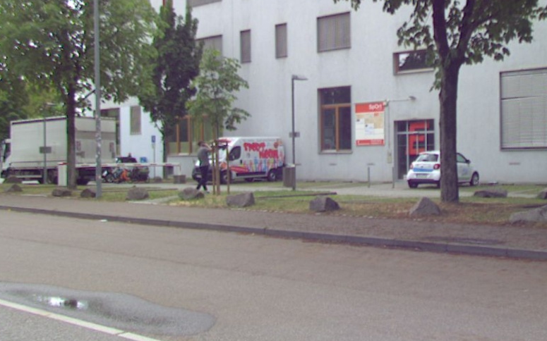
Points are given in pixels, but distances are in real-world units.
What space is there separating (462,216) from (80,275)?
7.78 meters

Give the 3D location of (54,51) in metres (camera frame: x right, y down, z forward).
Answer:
(-7.27, -3.87, 23.95)

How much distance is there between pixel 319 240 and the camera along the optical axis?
12.4m

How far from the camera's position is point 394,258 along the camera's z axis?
1009 cm

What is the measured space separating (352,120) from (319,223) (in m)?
22.8

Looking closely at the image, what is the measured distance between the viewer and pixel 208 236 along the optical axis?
539 inches

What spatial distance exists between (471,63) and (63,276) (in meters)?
10.6

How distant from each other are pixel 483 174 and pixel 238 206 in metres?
16.7

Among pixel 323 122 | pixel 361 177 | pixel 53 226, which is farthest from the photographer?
pixel 323 122

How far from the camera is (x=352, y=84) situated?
36.4 meters

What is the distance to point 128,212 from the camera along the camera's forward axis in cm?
1858

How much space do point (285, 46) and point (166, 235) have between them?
27.0 metres

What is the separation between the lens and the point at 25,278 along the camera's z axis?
9.46 metres

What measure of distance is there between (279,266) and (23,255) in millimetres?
4590

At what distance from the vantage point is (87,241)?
43.7ft

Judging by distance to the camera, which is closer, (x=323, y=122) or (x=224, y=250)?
(x=224, y=250)

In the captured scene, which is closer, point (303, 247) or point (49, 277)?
point (49, 277)

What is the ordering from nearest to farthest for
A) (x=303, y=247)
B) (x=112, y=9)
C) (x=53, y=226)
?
(x=303, y=247)
(x=53, y=226)
(x=112, y=9)

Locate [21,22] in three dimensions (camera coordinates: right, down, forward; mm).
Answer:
(-9038, -5200, 25911)

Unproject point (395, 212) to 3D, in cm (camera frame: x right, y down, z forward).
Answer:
(267, 89, 1523)

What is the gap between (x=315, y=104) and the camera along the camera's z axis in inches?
1504

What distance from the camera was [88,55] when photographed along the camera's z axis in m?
24.9

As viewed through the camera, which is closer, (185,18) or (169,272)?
(169,272)
